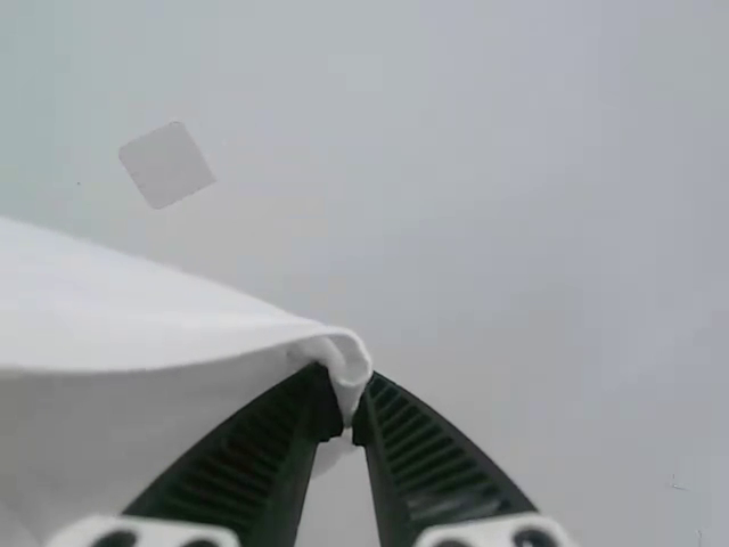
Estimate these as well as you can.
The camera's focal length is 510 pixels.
| depth diff the surface at (308,51) - the surface at (235,451) | 0.128 m |
| depth diff the surface at (242,24) - the surface at (484,481) | 0.131 m |
| depth reading for the surface at (432,30) | 0.225 m |
| the surface at (435,196) camera depth | 0.224 m |
| the surface at (379,113) camera depth | 0.223 m |
